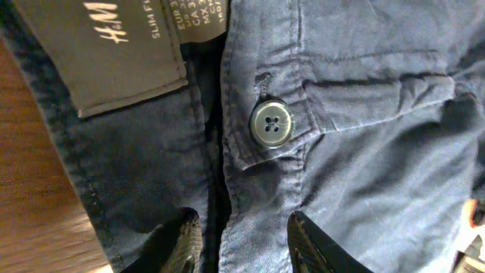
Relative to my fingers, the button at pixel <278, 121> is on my right.
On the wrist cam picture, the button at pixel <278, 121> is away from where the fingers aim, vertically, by 3 centimeters up.
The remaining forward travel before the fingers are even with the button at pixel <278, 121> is 2 centimeters.
